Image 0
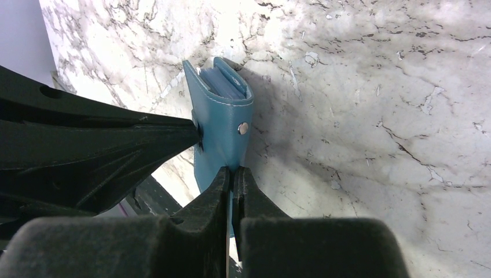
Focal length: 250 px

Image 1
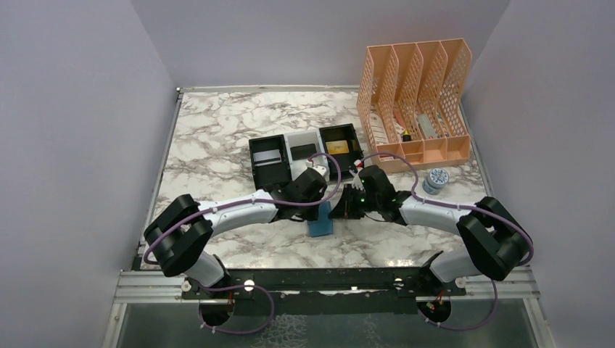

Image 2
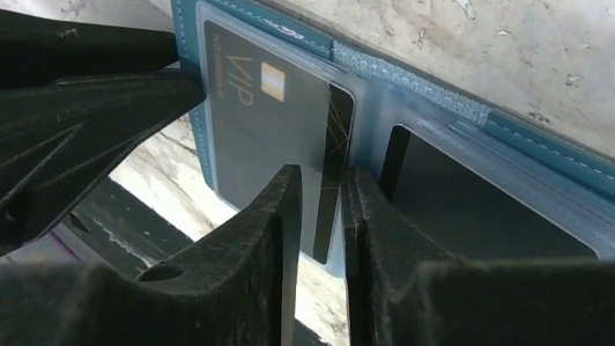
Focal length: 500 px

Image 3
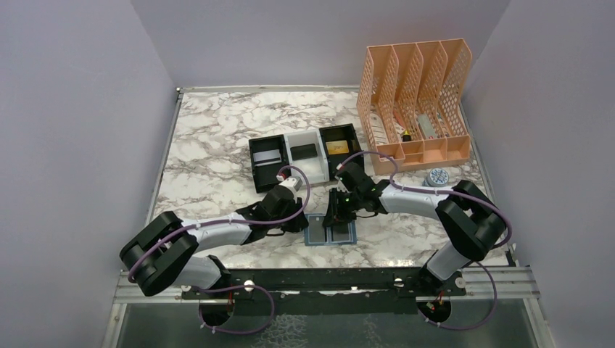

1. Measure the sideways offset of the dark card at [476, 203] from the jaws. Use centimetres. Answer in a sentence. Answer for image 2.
To be in line with the dark card at [476, 203], the fingertips should slide 3.9 cm to the right.
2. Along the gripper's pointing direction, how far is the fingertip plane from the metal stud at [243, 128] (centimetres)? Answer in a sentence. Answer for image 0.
Ignoring sideways offset, the metal stud at [243, 128] is ahead of the fingertips along the approach axis by 0.5 cm.
